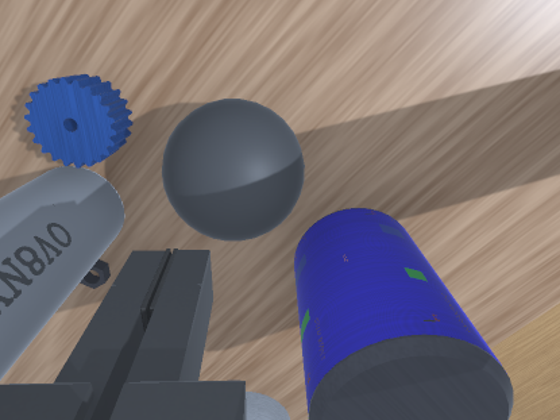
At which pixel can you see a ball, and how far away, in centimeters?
[232, 169], 14.1 centimeters

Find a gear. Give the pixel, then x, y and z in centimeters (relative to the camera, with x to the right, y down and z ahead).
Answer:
[89, 115], at (-9.1, -4.5, 17.1)

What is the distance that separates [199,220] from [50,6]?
0.13m

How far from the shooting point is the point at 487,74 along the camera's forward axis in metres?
0.19

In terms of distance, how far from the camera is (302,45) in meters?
0.18

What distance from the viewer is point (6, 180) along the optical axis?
0.21 meters

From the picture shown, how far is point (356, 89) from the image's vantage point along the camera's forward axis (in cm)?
19.1

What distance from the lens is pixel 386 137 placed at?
0.663ft

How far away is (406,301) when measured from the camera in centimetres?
13.9

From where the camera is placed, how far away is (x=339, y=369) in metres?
0.13

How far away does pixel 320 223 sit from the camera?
0.21 m

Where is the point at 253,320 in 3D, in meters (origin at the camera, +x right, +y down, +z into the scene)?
(-0.019, 0.076, 0.255)

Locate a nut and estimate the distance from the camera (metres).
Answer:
(97, 278), 0.234 metres

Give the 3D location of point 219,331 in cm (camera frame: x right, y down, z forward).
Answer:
(-4.2, 8.5, 25.8)
